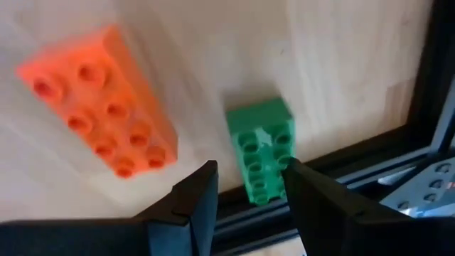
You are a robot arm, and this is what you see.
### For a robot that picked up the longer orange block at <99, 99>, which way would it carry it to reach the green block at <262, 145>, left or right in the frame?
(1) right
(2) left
(1)

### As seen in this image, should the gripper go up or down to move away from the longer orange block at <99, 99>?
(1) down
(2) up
(1)

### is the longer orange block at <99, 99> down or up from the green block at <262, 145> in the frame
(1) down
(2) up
(2)

